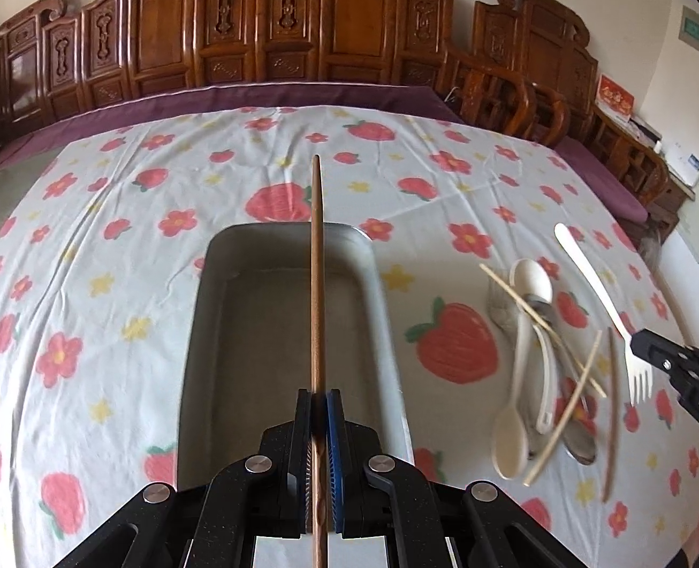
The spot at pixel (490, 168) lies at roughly 48.8 centimeters from the camera.
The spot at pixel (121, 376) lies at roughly 20.2 centimeters from the camera.
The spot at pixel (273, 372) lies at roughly 22.6 centimeters from the camera.
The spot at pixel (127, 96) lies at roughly 89.8 centimeters from the camera.
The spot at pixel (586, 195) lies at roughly 53.2 centimeters from the camera.
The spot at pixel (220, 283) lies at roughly 25.1 centimeters from the camera.
